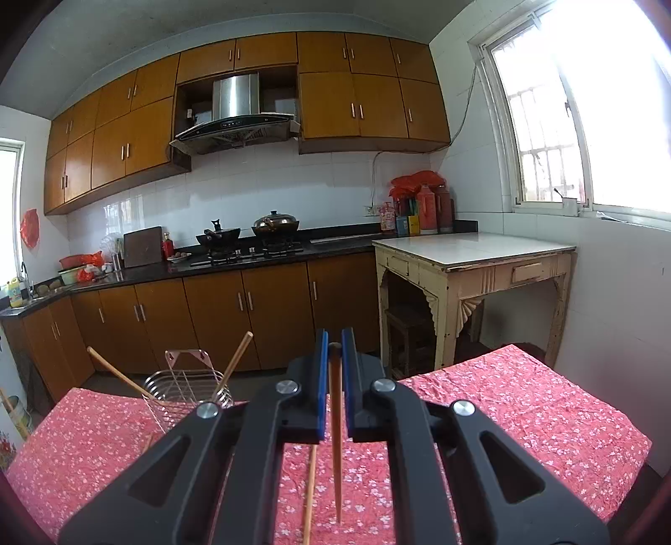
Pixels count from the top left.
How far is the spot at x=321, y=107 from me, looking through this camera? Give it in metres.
1.437 metres
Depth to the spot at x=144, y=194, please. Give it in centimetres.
164.9 centimetres
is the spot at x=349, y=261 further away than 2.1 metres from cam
no
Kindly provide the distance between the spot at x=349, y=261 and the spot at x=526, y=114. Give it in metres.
1.523 metres
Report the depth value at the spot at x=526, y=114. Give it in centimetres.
103.8 centimetres
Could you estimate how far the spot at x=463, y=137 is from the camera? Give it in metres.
1.491 metres
